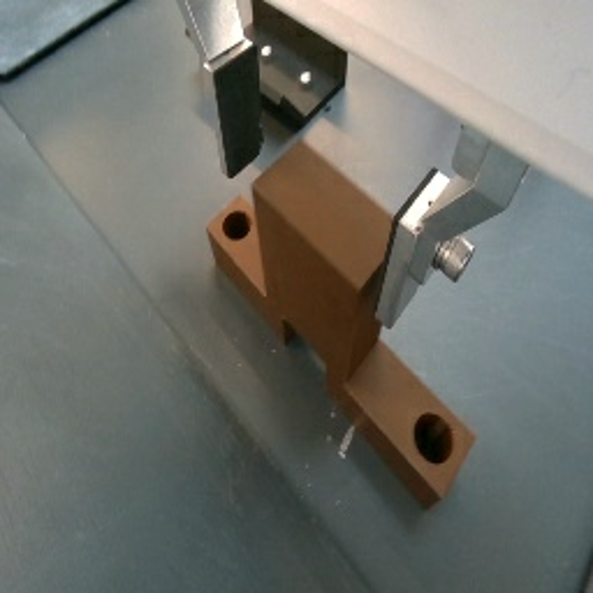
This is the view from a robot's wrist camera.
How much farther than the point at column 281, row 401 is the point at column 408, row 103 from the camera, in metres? 0.102 metres
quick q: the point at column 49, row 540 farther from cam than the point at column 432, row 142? no
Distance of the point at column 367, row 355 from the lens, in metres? 0.193 metres
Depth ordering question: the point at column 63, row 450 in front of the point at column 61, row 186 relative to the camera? yes
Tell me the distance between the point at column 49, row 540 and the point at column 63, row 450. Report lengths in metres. 0.030 metres
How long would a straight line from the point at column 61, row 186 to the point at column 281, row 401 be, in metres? 0.237 metres
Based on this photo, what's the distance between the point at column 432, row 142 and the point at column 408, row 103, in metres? 0.041 metres
